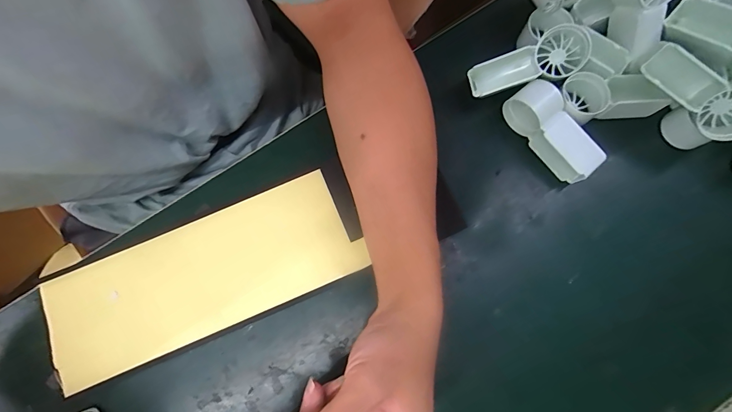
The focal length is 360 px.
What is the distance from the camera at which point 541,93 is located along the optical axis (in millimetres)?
320

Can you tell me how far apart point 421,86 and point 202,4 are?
169mm

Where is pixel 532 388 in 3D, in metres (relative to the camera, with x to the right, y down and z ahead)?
(0.140, 0.153, 0.298)

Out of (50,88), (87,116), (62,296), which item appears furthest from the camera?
(62,296)

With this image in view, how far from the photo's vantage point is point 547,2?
30.9 cm

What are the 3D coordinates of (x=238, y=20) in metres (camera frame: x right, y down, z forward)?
(-0.095, -0.139, 0.268)

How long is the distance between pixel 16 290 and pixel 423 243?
3.377 feet

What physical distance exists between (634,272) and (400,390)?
245mm

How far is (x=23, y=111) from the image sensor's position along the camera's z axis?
8.79 inches

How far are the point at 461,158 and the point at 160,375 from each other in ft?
1.10

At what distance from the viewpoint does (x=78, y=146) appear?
10.41 inches

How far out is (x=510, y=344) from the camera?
0.31 metres

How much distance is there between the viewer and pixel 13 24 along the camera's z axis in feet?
0.63

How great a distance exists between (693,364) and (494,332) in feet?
0.54

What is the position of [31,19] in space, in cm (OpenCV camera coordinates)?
(-18.3, -10.2, 19.5)

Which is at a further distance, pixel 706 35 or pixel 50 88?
pixel 706 35

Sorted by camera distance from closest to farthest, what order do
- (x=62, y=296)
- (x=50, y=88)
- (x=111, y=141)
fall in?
(x=50, y=88)
(x=111, y=141)
(x=62, y=296)

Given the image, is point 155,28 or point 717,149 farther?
point 717,149

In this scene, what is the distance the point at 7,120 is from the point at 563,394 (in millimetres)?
444

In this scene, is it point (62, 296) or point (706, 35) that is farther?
point (62, 296)

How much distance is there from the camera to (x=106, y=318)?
13.33 inches

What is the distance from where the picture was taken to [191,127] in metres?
0.35

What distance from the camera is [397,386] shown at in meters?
0.22
